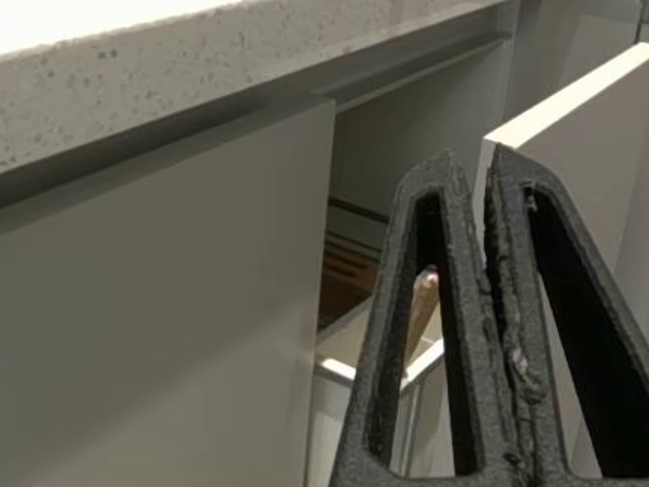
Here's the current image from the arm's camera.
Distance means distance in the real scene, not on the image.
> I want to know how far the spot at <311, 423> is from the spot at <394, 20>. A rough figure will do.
27 centimeters
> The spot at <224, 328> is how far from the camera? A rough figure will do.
50 centimeters
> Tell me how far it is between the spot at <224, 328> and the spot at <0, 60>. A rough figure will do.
23 centimeters
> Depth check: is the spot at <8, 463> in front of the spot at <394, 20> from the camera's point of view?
yes
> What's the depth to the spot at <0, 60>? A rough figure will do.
30 centimeters
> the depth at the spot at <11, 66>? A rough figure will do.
31 centimeters
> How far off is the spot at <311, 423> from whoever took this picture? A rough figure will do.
63 centimeters
